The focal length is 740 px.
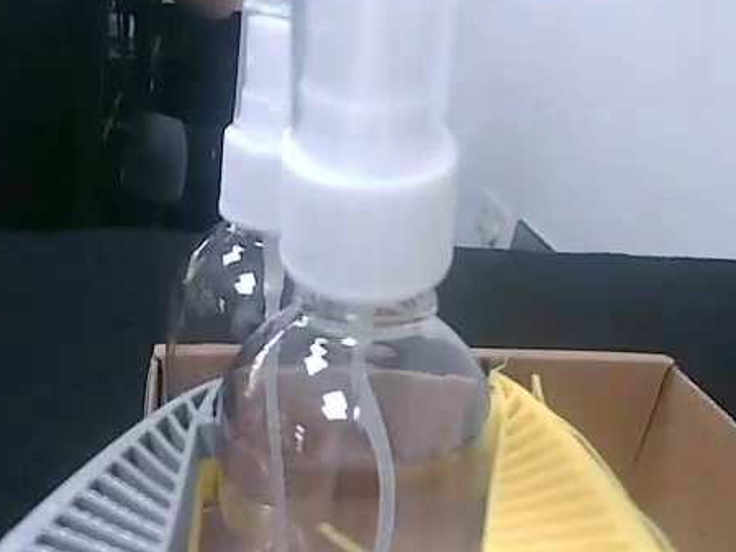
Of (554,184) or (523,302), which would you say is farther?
(554,184)

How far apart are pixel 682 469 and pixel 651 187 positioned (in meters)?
0.859

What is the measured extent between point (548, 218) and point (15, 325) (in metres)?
1.065

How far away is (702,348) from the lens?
0.382m

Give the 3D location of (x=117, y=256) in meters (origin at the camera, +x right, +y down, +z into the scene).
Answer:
(-0.123, -0.010, 0.360)

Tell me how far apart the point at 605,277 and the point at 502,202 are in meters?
0.927

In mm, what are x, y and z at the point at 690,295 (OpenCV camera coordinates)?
(182, 11, 432)

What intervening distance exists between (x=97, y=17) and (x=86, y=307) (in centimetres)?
25.3

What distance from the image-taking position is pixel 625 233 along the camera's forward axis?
108.2cm

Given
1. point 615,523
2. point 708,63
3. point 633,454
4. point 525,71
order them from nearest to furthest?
point 615,523, point 633,454, point 708,63, point 525,71

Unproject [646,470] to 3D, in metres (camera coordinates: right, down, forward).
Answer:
(0.088, 0.062, 0.244)

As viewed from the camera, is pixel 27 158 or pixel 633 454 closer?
pixel 633 454

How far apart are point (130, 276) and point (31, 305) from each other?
0.160ft

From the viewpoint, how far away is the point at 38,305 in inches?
12.21

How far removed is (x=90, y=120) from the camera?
0.513 metres

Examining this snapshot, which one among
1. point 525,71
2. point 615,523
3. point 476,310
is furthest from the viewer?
point 525,71

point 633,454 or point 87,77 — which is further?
point 87,77

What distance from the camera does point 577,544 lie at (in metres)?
0.092

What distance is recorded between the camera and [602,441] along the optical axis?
0.786 feet

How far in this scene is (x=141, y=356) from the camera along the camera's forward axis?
0.291m

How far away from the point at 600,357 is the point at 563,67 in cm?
101.5

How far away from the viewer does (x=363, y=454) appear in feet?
0.334

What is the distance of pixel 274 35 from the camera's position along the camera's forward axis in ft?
0.408
